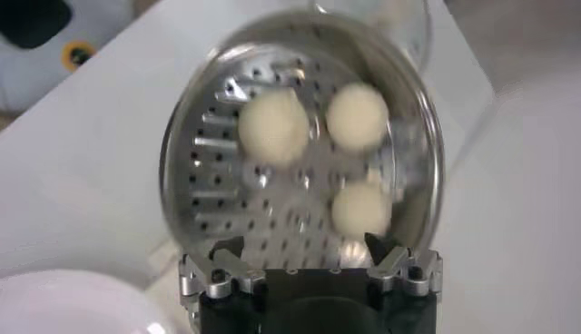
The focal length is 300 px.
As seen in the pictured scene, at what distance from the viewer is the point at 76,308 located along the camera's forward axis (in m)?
0.370

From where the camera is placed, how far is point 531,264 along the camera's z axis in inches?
17.29

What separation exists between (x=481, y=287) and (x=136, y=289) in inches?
19.86

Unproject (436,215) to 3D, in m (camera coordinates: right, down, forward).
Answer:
(0.164, 0.049, 0.340)

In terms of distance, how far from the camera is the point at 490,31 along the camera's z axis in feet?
3.116

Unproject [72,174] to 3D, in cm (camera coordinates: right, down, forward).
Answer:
(-27.9, 0.3, 37.4)

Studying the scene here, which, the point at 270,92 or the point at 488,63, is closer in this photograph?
the point at 270,92

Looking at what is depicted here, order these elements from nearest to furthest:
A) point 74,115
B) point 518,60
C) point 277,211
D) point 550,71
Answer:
point 277,211 → point 74,115 → point 550,71 → point 518,60

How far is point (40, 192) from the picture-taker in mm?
361

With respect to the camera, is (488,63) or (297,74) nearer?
(297,74)

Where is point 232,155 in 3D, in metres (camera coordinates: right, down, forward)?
(-0.063, -0.018, 0.314)

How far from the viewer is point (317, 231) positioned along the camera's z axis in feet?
1.177

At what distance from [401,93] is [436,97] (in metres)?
0.351

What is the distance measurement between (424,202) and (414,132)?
0.278ft

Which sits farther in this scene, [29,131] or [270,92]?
[29,131]

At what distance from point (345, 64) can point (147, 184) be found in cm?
30.6

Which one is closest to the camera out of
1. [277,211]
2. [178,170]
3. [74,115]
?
[178,170]

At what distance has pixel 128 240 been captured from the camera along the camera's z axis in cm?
40.1

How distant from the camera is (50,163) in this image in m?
0.365

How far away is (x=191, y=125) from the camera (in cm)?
29.3

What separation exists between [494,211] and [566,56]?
0.432m

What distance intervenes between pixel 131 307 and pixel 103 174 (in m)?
0.176

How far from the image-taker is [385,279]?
0.151m
